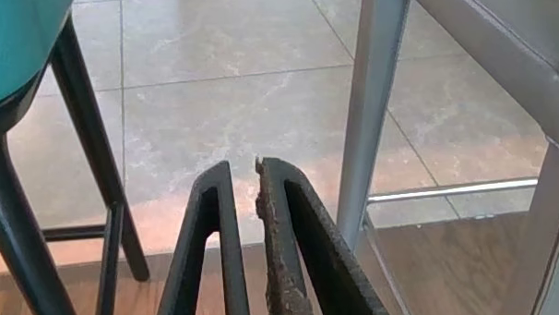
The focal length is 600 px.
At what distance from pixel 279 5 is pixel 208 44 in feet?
1.058

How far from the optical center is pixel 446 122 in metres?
1.356

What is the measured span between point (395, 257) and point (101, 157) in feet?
1.739

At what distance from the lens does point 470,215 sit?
1115 mm

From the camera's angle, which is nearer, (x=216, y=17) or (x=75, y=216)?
(x=75, y=216)

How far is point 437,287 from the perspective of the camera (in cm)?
97.3

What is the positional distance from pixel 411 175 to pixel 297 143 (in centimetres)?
24.3

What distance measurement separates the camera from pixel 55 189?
113.3cm

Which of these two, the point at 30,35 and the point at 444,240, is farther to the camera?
the point at 444,240

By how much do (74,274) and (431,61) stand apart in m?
1.052

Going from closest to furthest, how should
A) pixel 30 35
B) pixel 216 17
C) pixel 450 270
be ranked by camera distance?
pixel 30 35 → pixel 450 270 → pixel 216 17

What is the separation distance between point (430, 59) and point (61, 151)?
3.117 ft

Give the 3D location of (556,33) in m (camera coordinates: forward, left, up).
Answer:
(0.400, -0.172, 0.076)

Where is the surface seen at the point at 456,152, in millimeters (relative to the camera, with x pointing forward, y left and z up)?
(1267, -355, 6)

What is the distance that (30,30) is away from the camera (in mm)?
368

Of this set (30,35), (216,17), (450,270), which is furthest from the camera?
(216,17)

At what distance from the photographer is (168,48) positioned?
1627 mm

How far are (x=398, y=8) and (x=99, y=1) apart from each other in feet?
4.722

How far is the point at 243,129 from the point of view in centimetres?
131.9

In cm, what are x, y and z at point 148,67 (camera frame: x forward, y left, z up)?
(153.8, 34.7, 23.2)

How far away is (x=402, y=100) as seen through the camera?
1.437 metres

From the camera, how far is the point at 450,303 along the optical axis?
946mm
